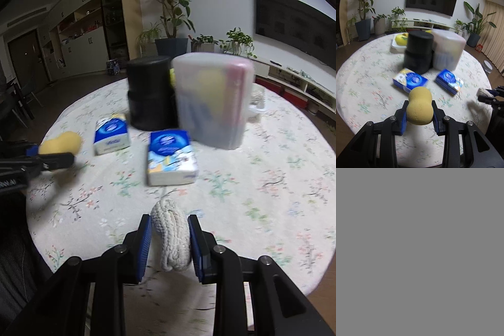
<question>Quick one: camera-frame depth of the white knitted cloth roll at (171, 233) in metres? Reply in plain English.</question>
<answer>I'd say 0.099 m.</answer>
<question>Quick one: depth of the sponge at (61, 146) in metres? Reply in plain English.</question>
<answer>I'd say 0.150 m.</answer>
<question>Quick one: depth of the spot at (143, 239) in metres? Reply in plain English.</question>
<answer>I'd say 0.085 m.</answer>
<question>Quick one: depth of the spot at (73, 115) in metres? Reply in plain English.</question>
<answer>I'd say 0.327 m.</answer>
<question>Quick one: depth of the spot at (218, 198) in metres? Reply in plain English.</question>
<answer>I'd say 0.165 m.</answer>
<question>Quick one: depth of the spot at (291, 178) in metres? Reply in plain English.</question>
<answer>I'd say 0.175 m.</answer>
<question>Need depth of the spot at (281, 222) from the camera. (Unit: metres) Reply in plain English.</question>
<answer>I'd estimate 0.137 m.</answer>
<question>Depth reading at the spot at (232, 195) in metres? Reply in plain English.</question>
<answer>Looks like 0.167 m.</answer>
